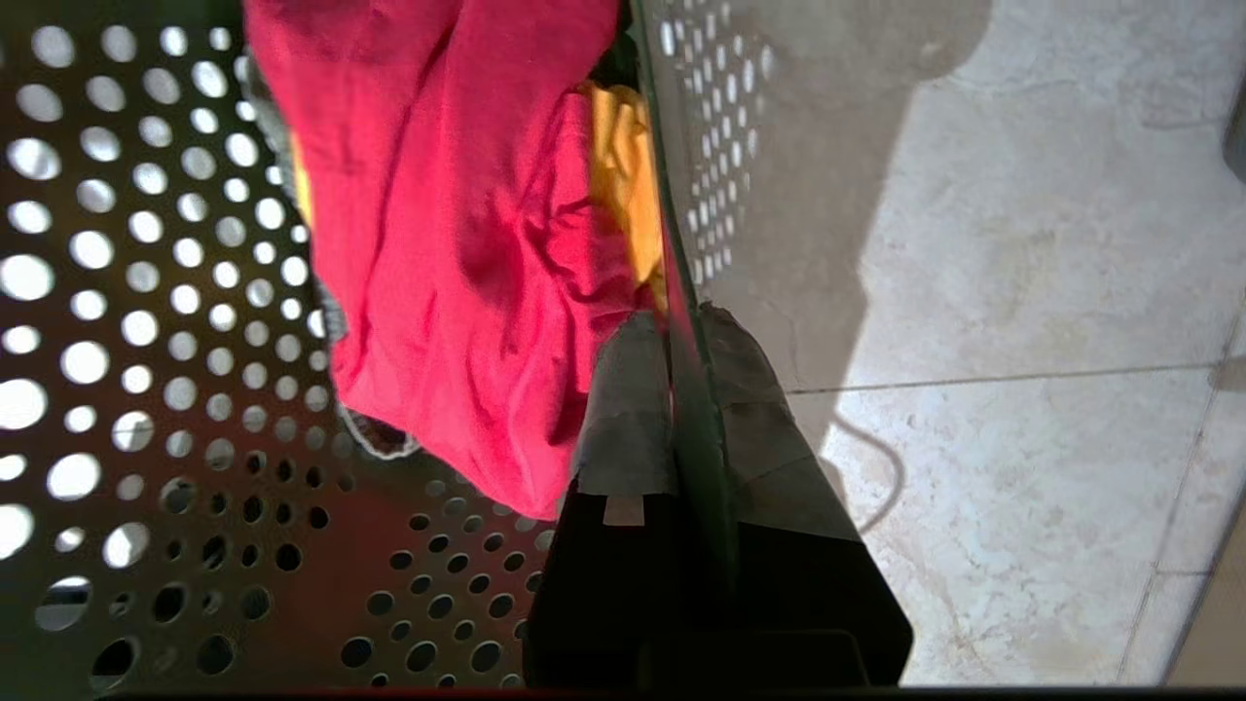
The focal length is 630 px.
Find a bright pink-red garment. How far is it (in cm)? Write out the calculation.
Location: (469, 251)
Endpoints: (314, 264), (625, 245)
Size in the image = sqrt((625 - 314)**2 + (264 - 245)**2) = 312 px
Physical size ~ 14.5 cm
Distance from the camera = focal length * physical size / size in the image = 630 * 14.5 / 312 = 29.3 cm
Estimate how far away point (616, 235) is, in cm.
29.8
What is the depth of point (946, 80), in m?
0.371
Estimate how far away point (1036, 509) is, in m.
0.514
